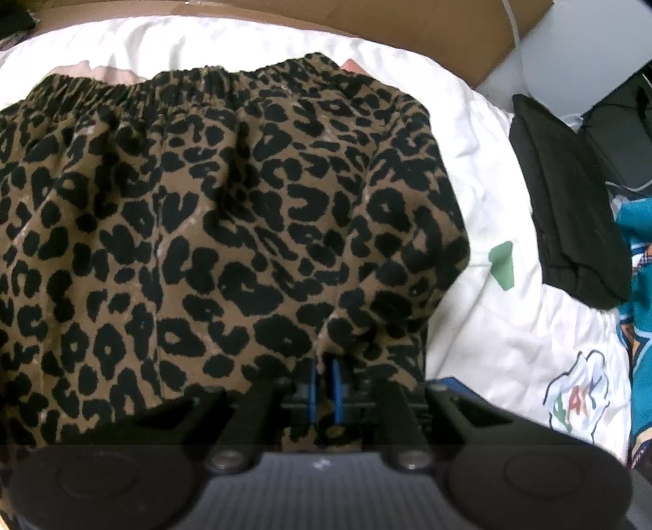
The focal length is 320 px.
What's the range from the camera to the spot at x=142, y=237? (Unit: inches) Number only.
6.7

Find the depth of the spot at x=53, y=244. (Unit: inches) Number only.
5.2

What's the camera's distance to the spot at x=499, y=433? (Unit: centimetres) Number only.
6.1

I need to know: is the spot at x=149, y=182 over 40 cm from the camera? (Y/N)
N

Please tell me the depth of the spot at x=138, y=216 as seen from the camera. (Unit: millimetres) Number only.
174

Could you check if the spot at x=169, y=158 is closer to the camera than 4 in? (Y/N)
N

